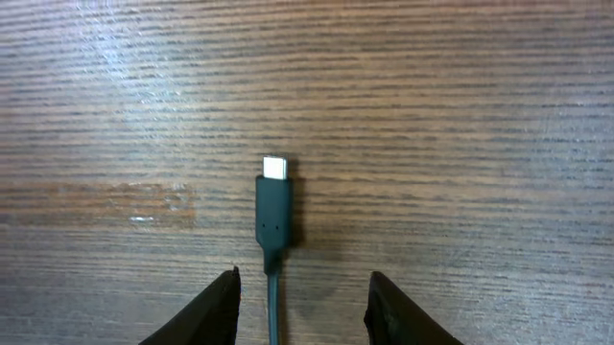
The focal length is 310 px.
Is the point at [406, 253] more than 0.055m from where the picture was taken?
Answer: Yes
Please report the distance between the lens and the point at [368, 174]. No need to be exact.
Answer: 10cm
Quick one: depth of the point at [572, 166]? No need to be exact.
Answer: 9cm
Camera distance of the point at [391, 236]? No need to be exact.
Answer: 10cm
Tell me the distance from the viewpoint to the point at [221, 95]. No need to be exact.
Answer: 10cm
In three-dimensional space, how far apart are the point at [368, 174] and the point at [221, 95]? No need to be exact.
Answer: 5cm
